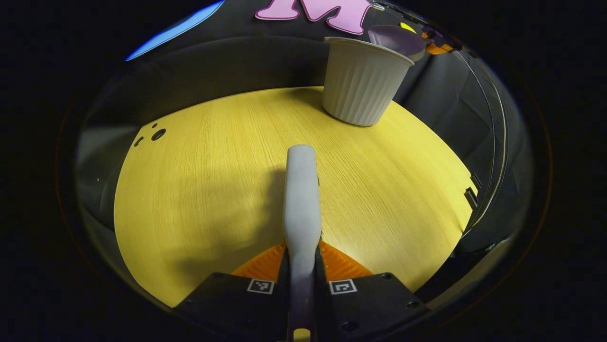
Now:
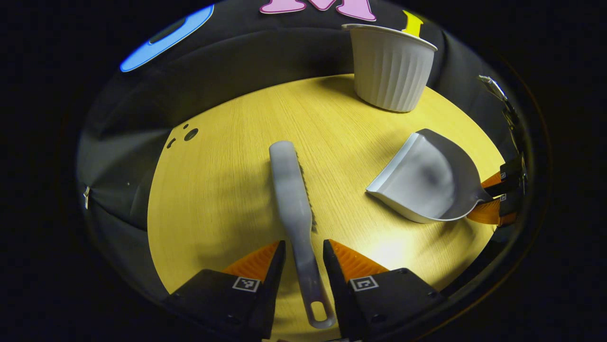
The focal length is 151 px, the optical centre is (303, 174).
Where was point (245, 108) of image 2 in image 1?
[214, 112]
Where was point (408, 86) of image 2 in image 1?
[373, 101]
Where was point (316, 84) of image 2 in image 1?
[284, 94]
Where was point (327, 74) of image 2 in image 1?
[298, 85]
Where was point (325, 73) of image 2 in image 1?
[295, 84]
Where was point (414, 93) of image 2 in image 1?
[378, 108]
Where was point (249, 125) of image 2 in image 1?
[215, 130]
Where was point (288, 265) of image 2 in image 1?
hidden
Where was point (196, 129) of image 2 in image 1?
[164, 129]
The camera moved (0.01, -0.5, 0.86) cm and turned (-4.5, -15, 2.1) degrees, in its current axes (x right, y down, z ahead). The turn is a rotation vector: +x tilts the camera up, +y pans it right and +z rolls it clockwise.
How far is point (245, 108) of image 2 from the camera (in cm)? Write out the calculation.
In image 1: (214, 112)
Lens distortion: too large to triangulate
Estimated depth ≈ 32.4 cm
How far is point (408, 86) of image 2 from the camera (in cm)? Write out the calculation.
In image 1: (373, 101)
Lens distortion: too large to triangulate
Estimated depth ≈ 18.8 cm
